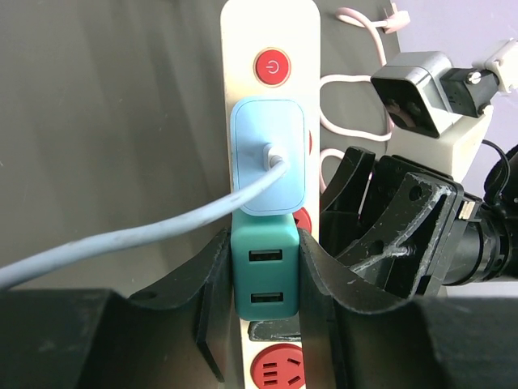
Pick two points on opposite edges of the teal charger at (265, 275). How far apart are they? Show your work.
True size ≈ 4.2 cm
Edges: (265, 216), (265, 319)
Size in the image = 319 - 216 = 103 px
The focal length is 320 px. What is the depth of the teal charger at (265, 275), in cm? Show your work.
Distance = focal length × true size / size in the image = 320 × 4.2 / 103 = 13.0 cm
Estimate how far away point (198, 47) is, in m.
0.231
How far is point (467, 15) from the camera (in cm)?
49.4
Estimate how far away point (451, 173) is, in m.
0.167
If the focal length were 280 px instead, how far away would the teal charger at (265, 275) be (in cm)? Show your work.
Distance = focal length × true size / size in the image = 280 × 4.2 / 103 = 11.4 cm
